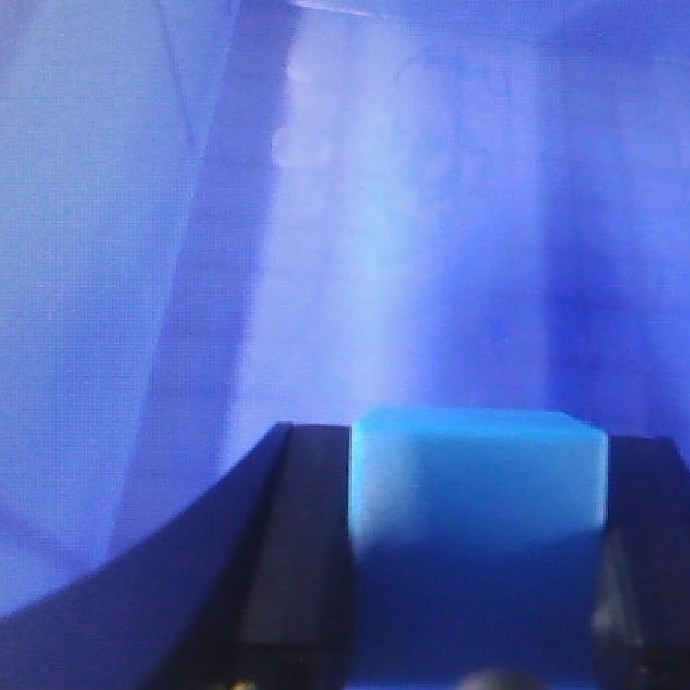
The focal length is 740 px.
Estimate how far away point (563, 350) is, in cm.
34.5
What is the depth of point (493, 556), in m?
0.093
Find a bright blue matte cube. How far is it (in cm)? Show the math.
Location: (478, 504)
Edge pixels: (353, 545), (599, 545)
Size in pixels = 599 - 353 = 246 px
Physical size ≈ 3.1 cm
Depth = focal length · physical size / size in pixels = 740 · 3.1 / 246 = 9.3 cm
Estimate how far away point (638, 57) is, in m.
0.450
